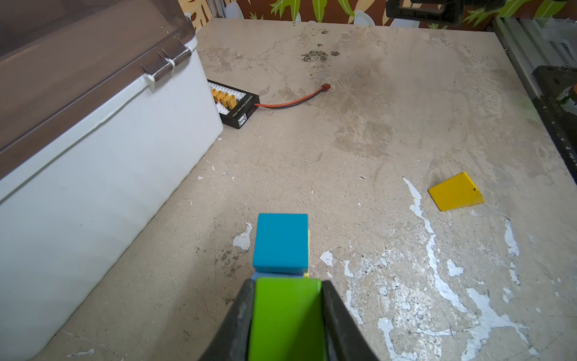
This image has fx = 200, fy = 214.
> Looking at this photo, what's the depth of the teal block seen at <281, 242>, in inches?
4.5 inches, roughly.
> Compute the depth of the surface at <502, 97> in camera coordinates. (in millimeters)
The depth is 337 millimeters.
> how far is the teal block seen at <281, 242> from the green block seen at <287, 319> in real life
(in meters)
About 0.038 meters, straight-line.
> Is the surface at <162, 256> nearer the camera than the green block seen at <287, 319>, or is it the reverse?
It's the green block seen at <287, 319>.
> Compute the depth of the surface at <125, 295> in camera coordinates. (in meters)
Somewhere near 0.215 meters.
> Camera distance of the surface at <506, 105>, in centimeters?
Estimated at 32.7 centimeters.
